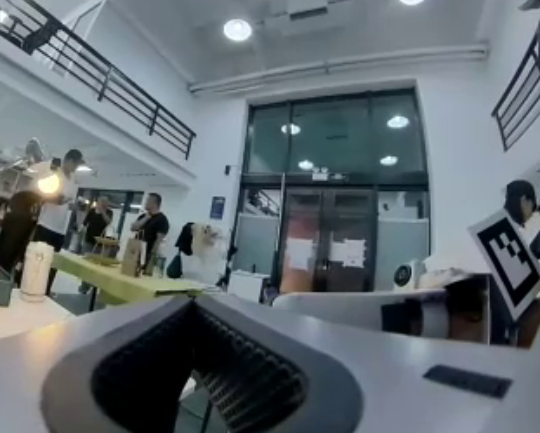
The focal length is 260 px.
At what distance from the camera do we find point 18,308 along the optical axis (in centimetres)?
50.1

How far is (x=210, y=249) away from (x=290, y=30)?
4.382m

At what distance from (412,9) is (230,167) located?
4603 mm

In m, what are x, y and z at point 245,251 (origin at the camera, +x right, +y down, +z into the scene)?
(-0.446, 0.666, 5.105)

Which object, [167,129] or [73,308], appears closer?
[73,308]

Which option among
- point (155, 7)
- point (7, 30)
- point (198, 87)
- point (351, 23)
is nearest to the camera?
point (7, 30)

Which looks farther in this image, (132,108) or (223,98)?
(223,98)

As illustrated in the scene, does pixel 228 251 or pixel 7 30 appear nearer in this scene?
pixel 7 30

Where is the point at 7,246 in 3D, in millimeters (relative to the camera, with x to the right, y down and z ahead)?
(-1499, 251, 1079)

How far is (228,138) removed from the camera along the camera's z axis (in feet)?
17.657

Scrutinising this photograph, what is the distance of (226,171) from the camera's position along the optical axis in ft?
17.199

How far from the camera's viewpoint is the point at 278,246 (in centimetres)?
494.7

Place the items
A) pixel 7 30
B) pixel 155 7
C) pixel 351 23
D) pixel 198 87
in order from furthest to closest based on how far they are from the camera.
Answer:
pixel 198 87 → pixel 351 23 → pixel 155 7 → pixel 7 30

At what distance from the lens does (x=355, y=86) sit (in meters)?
4.873

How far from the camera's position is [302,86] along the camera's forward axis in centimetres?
504.7

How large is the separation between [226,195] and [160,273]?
3254mm

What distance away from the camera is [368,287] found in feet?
14.479

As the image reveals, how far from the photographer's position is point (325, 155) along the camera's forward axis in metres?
5.076

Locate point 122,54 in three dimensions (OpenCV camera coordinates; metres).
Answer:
(-2.445, -2.809, 3.529)

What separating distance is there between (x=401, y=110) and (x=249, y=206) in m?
3.481

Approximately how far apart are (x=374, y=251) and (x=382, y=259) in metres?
0.196

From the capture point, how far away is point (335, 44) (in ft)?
15.514

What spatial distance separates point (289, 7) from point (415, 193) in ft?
12.023
